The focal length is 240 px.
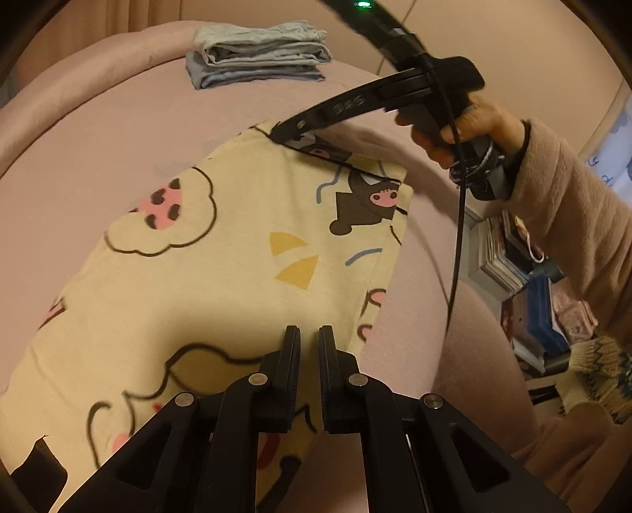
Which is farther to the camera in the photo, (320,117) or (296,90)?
(296,90)

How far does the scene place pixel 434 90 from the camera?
0.125 m

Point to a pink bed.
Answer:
[119, 130]

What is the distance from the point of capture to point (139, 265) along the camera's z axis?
13.1 cm

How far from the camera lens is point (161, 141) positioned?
0.174 meters

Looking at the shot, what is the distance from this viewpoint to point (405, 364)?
14.1 cm

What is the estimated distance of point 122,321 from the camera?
11.1 cm

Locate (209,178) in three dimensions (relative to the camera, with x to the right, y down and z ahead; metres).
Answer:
(-0.085, -0.072, 0.174)

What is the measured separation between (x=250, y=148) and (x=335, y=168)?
7.7 cm

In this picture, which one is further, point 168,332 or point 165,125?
point 165,125

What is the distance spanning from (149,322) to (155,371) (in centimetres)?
2.9

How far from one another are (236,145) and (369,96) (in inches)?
4.74

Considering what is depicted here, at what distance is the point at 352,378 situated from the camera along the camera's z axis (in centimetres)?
8.0

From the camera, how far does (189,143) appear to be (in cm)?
17.9

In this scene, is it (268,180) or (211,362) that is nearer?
(211,362)

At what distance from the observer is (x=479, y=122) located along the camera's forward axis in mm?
129

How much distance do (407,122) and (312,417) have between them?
218mm

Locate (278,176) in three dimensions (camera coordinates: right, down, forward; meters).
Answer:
(-0.030, -0.076, 0.189)
